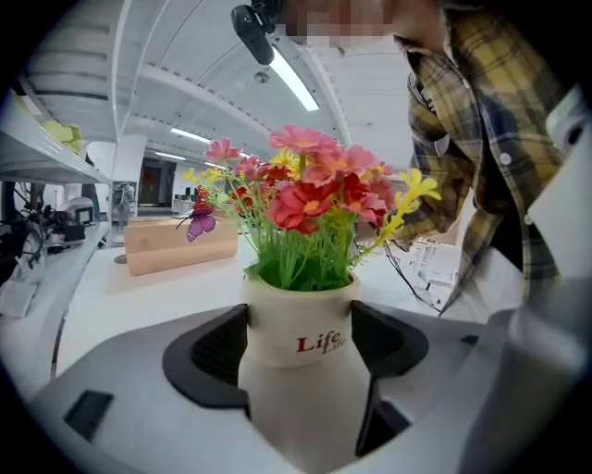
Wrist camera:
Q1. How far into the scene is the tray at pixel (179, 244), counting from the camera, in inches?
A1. 8.3 in

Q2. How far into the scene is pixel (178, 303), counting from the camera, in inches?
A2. 5.5 in

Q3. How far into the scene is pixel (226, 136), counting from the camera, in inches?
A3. 132.7 in

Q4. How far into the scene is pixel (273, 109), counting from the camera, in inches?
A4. 88.6 in

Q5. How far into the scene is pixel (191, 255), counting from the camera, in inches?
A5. 9.2 in

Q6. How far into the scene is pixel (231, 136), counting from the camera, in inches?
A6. 133.6 in

